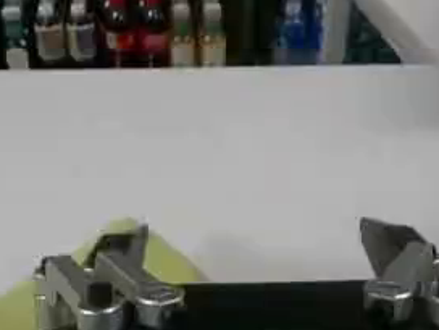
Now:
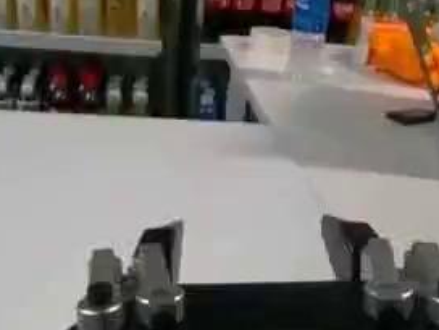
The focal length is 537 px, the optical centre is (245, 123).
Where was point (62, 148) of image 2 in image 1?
[129, 137]
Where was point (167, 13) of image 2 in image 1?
out of view
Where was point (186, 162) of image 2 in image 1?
[337, 153]
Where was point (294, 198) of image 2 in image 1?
out of view
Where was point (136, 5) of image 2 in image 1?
out of view
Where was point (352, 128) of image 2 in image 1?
out of view
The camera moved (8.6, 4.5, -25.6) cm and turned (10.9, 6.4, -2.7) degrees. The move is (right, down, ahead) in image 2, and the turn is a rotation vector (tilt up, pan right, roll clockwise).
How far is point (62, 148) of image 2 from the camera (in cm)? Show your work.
Same point in image 1: (129, 137)
Lens distortion: small
Corrected for the turn = (129, 137) rotated by (-10.9, -6.4, 2.7) degrees = (58, 236)
Shift in y = 236 − 148 = 88 px
Pixels from centre = 236 − 123 = 113 px
Depth = (focal length × move down − pixels from centre × move ahead) ÷ shift = (537 × 4.5 − 113 × (-25.6)) ÷ 88 = (2416.5 − (-2892.8)) ÷ 88 = 5309.3 ÷ 88 = 60.3 cm
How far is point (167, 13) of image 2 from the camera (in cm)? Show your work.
Same point in image 1: out of view, so can't triangulate
Depth by eye ≈ 134.5 cm
